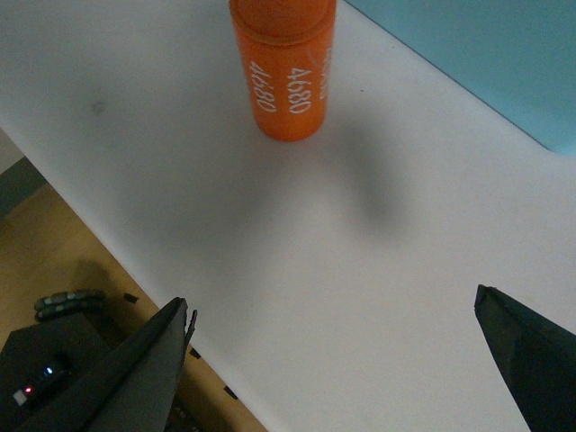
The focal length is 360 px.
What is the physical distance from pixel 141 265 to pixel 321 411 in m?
0.125

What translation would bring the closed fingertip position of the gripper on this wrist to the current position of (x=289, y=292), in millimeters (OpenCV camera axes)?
(-8, 17, 97)

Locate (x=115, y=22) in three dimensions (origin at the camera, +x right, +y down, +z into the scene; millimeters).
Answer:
(-130, -149, 266)

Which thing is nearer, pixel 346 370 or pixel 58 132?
pixel 346 370

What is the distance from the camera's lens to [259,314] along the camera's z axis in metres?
0.194

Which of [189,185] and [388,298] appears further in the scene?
[189,185]

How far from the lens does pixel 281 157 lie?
22.4cm

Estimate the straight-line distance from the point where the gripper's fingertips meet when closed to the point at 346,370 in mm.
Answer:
102

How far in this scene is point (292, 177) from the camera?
0.219m

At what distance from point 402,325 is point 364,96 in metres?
0.146

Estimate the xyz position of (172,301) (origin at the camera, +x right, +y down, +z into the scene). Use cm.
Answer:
(-3.1, 2.1, 9.5)

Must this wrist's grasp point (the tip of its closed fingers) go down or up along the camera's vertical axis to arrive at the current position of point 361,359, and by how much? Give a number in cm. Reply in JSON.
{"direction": "down", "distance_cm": 5.0}

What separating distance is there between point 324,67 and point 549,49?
0.351 feet

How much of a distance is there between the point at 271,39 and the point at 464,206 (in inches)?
5.65

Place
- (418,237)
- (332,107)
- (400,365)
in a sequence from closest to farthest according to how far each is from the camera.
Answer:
(400,365) → (418,237) → (332,107)

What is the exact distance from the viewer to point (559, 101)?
0.184 meters

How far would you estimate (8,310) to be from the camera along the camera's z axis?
926 mm

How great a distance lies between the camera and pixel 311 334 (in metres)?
0.190

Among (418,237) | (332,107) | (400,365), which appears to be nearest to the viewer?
(400,365)

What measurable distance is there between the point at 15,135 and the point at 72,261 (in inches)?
33.53

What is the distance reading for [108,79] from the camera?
249 millimetres

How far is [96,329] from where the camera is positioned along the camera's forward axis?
30.53 inches

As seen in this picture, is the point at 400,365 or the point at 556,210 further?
the point at 556,210

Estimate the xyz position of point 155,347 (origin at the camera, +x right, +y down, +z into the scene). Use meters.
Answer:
(-0.030, 0.029, 0.080)

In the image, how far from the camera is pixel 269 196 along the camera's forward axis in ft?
0.709

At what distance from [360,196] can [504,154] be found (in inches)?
3.74

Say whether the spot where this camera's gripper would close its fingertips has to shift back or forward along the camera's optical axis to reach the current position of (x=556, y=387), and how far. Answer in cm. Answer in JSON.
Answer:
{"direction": "back", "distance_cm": 2.6}
